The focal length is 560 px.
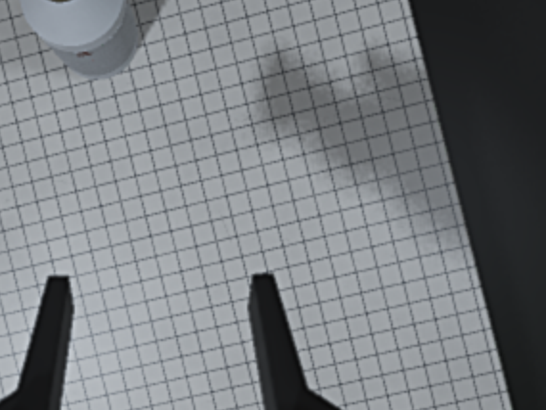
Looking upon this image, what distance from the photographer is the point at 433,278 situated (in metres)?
0.432

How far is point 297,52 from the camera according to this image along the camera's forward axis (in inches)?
16.31

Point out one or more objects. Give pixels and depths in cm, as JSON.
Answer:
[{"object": "bottle", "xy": [79, 6], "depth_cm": 28.0}]

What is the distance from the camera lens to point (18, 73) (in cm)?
38.3

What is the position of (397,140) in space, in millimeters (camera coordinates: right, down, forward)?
(84, -46, 426)

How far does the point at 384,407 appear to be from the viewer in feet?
1.407

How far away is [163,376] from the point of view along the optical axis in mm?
404

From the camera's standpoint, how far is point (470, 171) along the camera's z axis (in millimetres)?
1087

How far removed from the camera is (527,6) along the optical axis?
3.597 ft

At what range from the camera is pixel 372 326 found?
42.6cm
